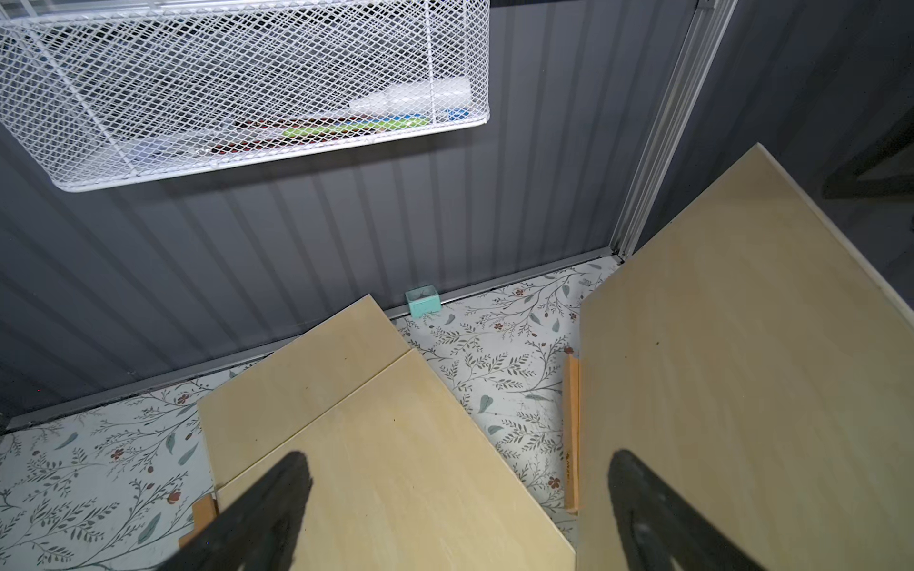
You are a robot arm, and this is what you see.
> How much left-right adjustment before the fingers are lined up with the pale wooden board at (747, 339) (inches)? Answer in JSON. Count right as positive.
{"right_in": 9}
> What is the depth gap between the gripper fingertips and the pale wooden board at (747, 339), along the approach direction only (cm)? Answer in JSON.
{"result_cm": 15}
